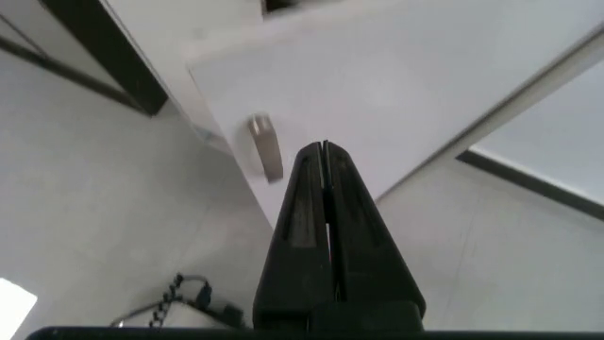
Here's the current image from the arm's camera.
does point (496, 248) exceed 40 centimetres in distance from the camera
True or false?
True
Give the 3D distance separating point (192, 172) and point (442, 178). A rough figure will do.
~81 centimetres
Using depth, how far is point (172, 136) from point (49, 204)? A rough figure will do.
~46 centimetres
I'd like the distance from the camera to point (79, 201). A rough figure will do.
~103 centimetres
